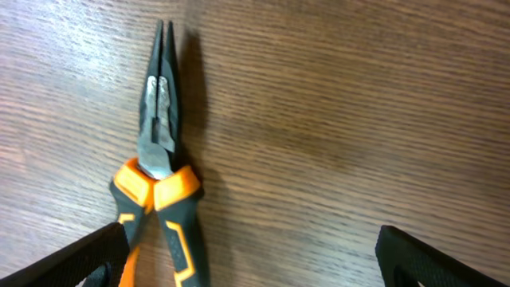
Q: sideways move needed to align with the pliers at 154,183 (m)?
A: left by 0.043 metres
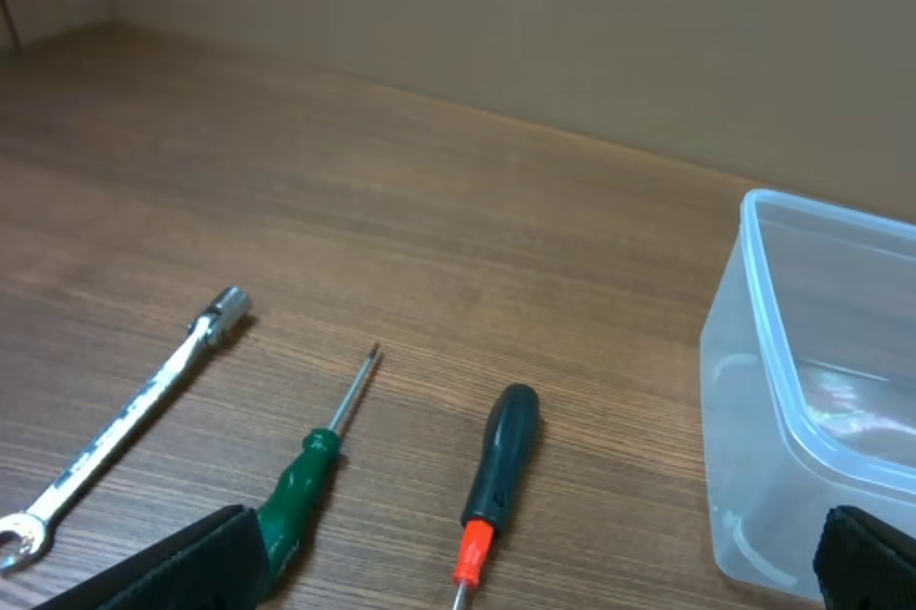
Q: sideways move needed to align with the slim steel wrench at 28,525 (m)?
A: left by 0.182 metres
